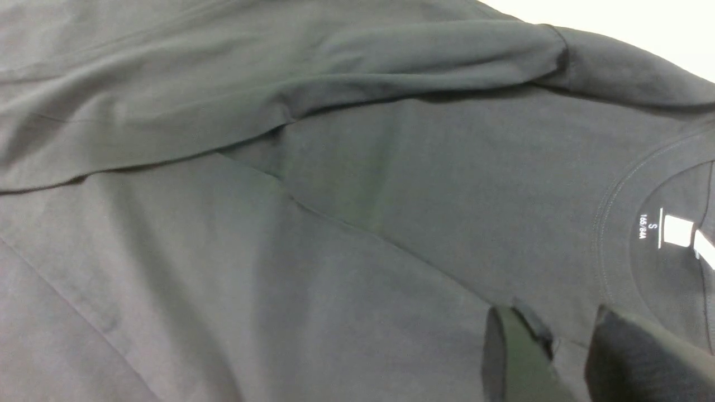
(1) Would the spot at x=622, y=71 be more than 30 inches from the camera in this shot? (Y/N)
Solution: N
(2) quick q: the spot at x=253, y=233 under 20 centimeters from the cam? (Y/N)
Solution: N
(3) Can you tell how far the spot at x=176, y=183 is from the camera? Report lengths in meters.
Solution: approx. 0.366 meters
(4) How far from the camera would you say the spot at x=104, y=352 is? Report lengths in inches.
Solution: approx. 13.0 inches
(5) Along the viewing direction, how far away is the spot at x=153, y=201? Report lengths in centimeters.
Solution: approx. 36.3 centimeters
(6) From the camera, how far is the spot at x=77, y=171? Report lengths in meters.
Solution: approx. 0.379 meters
